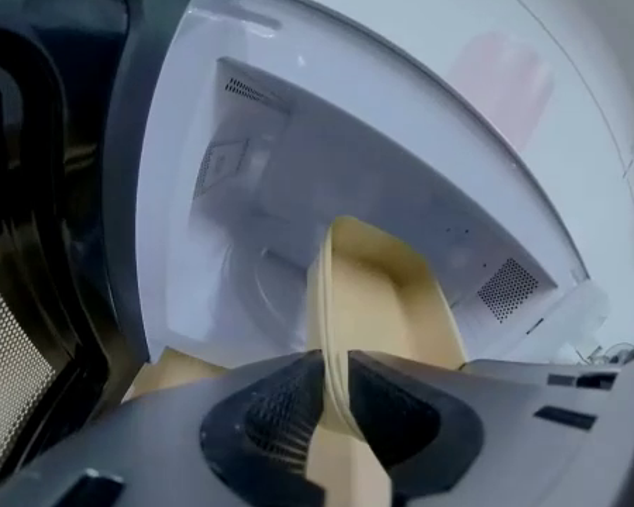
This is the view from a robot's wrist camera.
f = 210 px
Q: How far into the scene is the tan food container at (385,303), counting from the camera, in cm? Tell me briefly.
A: Approximately 18.6cm.
Q: distance from camera to the point at (362,416), in cm? Tell me briefly.
A: 9.0cm, roughly.
Q: How far does the camera sit from the point at (486,264), in cm? Tell me briefly.
A: 21.7cm or so.
